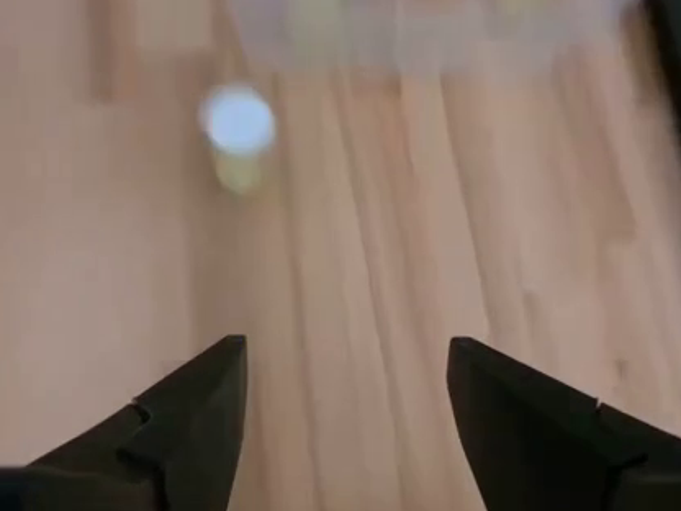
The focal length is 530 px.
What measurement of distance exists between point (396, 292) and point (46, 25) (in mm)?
218

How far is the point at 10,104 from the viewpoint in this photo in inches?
9.61

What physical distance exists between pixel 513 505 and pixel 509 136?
0.236m

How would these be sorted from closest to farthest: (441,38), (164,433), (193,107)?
(164,433) < (193,107) < (441,38)

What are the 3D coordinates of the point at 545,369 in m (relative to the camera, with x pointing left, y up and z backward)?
(-0.099, -0.055, -0.264)

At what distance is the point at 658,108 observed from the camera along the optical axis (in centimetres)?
30.7

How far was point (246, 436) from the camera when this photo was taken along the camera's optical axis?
0.232 metres

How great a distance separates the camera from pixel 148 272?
239 mm

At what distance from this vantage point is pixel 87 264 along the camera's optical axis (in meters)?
0.235

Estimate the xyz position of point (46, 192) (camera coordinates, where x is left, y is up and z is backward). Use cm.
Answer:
(13.7, 2.9, -23.9)

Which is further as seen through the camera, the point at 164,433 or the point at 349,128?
the point at 349,128

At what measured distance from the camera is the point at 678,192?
297mm

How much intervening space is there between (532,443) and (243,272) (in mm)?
186

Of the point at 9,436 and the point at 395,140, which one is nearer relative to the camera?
the point at 9,436

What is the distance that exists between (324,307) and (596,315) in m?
0.138

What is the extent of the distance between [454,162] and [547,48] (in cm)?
9.1

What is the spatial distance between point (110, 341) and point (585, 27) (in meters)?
0.304

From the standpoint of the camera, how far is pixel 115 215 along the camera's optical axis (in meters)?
0.242

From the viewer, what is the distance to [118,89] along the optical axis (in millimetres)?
255

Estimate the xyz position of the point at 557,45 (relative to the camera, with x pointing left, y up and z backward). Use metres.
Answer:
(-0.120, 0.117, -0.304)

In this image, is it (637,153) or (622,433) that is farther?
(637,153)

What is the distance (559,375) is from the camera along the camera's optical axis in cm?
26.4

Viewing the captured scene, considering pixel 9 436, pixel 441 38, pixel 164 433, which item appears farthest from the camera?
pixel 441 38
